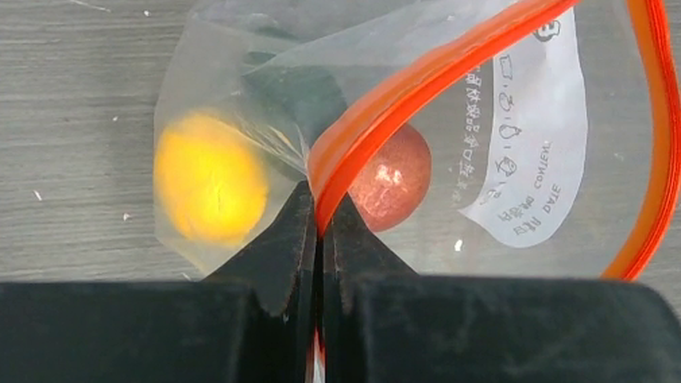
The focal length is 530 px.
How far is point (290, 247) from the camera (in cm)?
9.6
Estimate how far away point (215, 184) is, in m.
0.30
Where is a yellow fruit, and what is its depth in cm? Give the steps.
Location: (209, 171)
Edges: (201, 240), (219, 122)
Size in the image = √((219 − 201)² + (240 − 122)²) = 119 px
Physical size ≈ 7.2 cm
Depth = focal length × physical size / size in the image = 530 × 7.2 / 119 = 32.1 cm
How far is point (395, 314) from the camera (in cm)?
3.3
